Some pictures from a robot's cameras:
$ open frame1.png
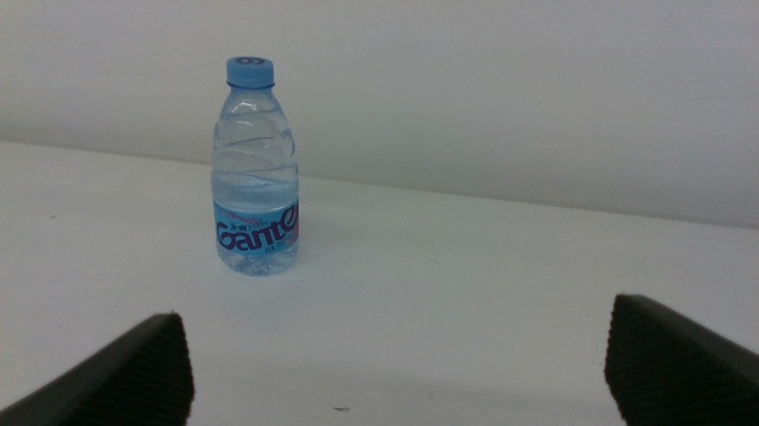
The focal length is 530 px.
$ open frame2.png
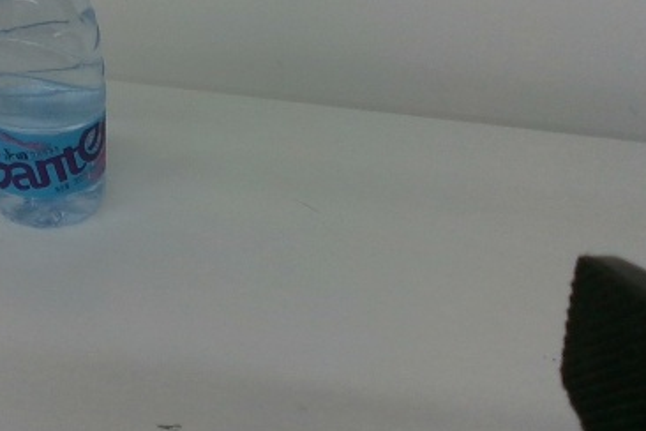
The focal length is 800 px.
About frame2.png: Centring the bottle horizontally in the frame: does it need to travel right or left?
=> right
